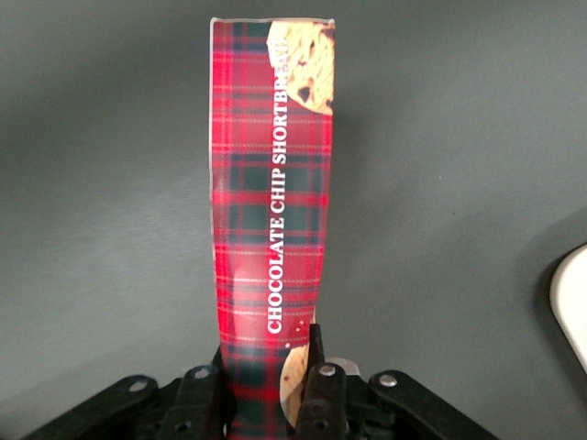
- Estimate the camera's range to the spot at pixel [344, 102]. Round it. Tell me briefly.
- About 22 centimeters from the camera.
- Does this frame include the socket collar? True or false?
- False.
